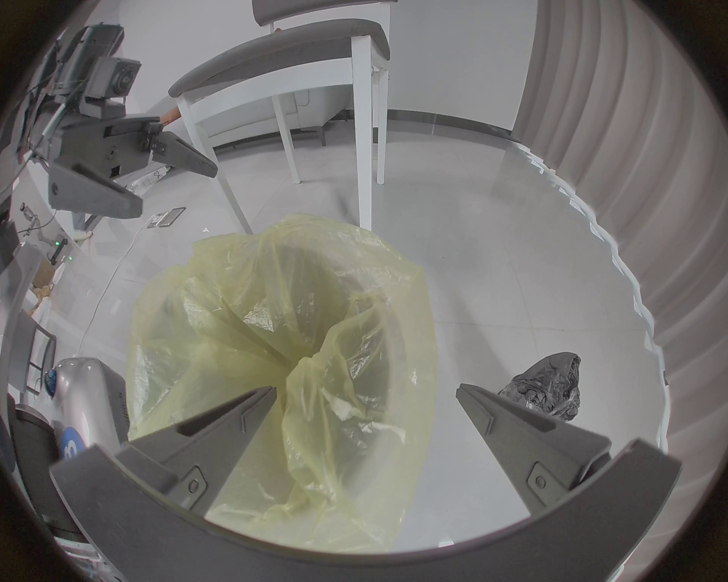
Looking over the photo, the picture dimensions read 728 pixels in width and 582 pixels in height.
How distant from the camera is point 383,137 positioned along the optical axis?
532 millimetres

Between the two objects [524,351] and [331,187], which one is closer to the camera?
[524,351]

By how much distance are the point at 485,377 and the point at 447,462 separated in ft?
0.539

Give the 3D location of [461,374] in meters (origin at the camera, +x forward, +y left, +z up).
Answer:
(0.321, -0.181, -0.152)

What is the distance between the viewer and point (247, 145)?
1.197 metres

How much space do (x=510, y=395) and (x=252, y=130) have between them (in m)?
1.530

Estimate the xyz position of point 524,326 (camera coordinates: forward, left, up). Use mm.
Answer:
(359, -363, -79)

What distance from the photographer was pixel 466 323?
37.5 centimetres

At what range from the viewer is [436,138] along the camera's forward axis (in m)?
1.058

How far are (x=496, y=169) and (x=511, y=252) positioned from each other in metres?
0.671

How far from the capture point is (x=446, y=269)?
45.2 cm

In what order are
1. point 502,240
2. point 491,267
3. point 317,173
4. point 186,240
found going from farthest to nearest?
point 317,173, point 186,240, point 502,240, point 491,267

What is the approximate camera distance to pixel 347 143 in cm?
97.4

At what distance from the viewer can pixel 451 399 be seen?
300 mm

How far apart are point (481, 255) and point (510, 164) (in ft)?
3.176

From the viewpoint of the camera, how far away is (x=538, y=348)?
1.082 ft

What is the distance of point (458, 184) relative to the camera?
684mm

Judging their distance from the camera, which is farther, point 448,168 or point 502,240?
point 448,168

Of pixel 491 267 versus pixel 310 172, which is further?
pixel 310 172

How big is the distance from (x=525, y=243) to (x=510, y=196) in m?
0.313

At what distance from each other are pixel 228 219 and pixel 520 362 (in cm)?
96.2

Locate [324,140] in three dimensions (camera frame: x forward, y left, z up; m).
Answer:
(0.948, 0.218, 0.870)

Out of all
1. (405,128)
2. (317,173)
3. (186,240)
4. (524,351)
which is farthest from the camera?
(405,128)
